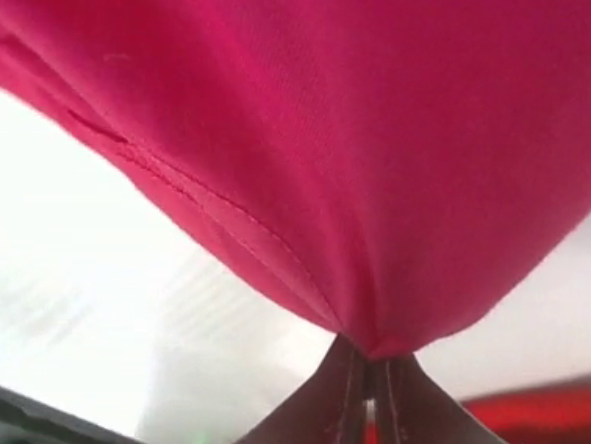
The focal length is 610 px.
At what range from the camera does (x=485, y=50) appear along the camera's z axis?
4.63 inches

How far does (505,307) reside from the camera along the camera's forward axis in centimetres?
16.6

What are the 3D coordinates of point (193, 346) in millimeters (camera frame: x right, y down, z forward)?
(-36, 45, 223)

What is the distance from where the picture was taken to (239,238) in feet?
0.478

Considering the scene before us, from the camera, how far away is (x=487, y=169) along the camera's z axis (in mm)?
128

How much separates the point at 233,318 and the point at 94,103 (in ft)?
0.296

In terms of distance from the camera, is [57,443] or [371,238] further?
[57,443]

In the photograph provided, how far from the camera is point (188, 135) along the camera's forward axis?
13.7 centimetres

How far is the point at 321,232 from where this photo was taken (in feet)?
0.461

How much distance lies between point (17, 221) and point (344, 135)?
0.108 metres

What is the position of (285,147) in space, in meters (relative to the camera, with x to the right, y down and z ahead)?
(-0.002, -0.016, 0.137)

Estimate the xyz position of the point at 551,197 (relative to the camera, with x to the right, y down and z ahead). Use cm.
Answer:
(5.6, -0.5, 12.8)

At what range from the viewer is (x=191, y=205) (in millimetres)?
146

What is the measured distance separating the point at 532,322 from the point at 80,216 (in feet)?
0.433

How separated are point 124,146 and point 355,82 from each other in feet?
0.175

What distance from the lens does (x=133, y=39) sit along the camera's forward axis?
0.129m

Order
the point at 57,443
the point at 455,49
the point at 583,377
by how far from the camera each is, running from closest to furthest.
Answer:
the point at 455,49
the point at 583,377
the point at 57,443

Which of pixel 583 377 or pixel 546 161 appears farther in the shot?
pixel 583 377

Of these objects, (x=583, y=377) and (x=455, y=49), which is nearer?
(x=455, y=49)

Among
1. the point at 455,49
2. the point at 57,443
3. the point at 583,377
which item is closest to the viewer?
the point at 455,49

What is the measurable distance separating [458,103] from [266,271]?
59 mm

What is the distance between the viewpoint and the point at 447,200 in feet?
0.434
